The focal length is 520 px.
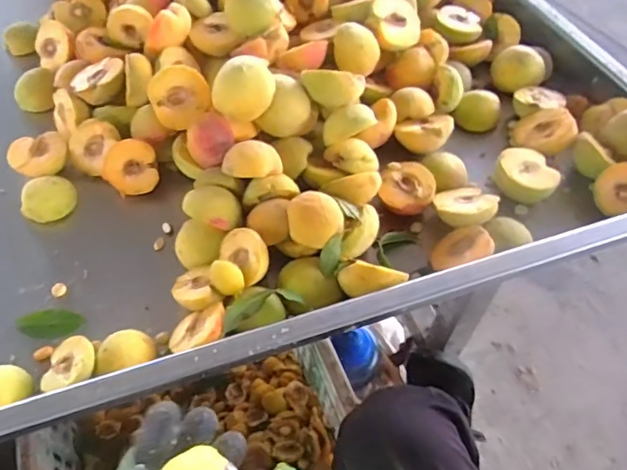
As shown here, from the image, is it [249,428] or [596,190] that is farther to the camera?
[249,428]

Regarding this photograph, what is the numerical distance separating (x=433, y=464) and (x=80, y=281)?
0.37 metres

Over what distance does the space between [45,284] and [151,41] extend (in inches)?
12.14

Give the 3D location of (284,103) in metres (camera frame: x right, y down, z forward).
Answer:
(-0.032, -0.142, 0.560)

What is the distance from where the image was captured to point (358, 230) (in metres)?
0.49

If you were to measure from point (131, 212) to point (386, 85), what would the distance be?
1.171ft

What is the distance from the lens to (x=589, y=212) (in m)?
0.61

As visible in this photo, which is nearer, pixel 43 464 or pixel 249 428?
pixel 43 464

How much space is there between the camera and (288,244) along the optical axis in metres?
0.51

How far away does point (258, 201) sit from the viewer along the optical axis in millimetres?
529

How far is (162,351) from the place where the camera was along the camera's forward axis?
0.47 meters

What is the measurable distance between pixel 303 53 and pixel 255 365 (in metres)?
0.46

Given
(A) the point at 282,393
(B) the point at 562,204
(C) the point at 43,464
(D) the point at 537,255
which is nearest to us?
(D) the point at 537,255

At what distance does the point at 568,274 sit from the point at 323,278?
2.300 ft

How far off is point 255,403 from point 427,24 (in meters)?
0.56

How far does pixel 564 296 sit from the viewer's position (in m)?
0.99

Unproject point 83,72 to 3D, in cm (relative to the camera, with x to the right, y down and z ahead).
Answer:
(-28.2, -19.8, 61.4)

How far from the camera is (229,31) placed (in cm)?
61.8

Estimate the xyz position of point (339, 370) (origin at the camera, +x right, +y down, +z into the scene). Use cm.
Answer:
(2.9, 15.5, 59.9)

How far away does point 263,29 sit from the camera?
61.5cm

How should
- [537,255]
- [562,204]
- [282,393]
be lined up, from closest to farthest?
[537,255] < [562,204] < [282,393]

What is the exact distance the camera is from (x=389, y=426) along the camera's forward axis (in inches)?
16.11

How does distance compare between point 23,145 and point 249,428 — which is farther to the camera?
point 249,428
